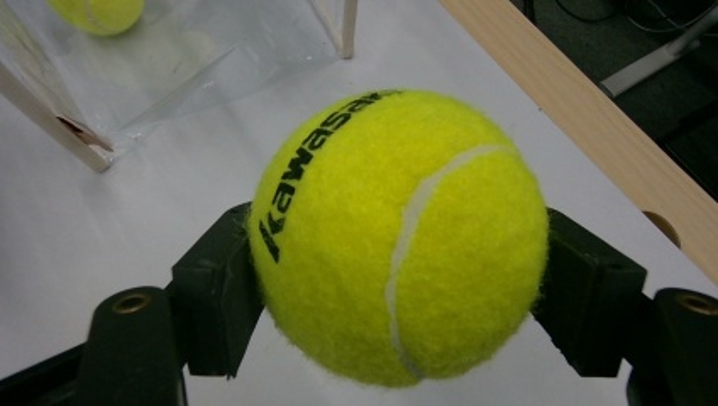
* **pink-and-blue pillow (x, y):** no pink-and-blue pillow in view
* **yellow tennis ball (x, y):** (x=398, y=232)
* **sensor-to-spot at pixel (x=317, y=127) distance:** 3.0 inches
